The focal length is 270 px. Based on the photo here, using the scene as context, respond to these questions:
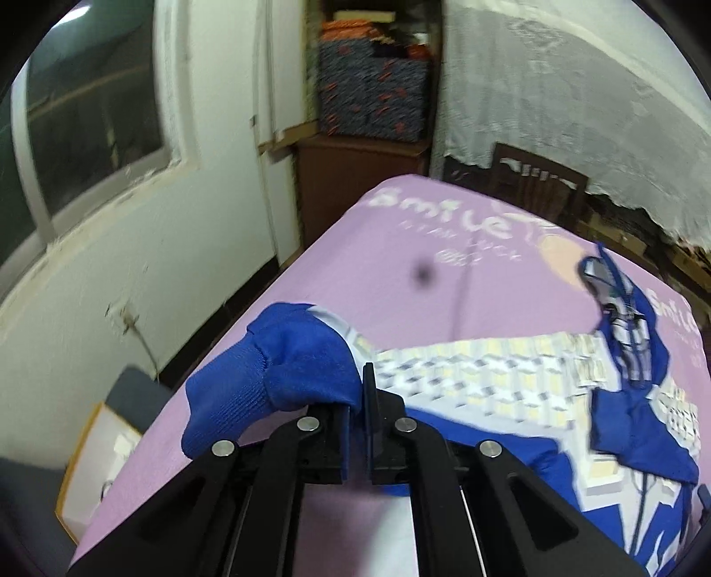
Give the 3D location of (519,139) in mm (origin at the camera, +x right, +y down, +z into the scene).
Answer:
(576, -575, 711)

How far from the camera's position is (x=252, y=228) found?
1166 millimetres

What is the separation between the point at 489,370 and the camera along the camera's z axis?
23.2 centimetres

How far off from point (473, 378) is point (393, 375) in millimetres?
74

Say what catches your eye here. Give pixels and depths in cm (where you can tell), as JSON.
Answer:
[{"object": "ribbed cuff", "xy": [222, 413], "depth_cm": 9.3}, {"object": "white lace curtain", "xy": [556, 89]}, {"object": "pink sheet", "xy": [382, 275], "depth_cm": 32.6}, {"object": "dark window", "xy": [89, 111]}, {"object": "dark chair", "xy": [538, 178], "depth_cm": 72.5}, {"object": "white wall", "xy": [147, 249], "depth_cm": 71.7}]

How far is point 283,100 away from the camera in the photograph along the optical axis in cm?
91.4

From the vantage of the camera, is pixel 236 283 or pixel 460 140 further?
pixel 236 283

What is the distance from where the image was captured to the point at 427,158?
1038mm

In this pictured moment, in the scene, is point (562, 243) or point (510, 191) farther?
point (510, 191)

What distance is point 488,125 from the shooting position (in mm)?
735

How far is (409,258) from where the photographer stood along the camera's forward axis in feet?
1.151

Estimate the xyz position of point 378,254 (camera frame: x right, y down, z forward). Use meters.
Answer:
(0.029, -0.062, 0.354)

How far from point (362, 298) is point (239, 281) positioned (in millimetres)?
1067

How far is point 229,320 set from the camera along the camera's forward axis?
3.989 ft

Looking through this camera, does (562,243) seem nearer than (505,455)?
No

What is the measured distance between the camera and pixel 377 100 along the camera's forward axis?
0.987 meters

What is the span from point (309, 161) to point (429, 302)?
1140 mm

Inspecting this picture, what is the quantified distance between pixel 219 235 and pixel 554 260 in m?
1.119
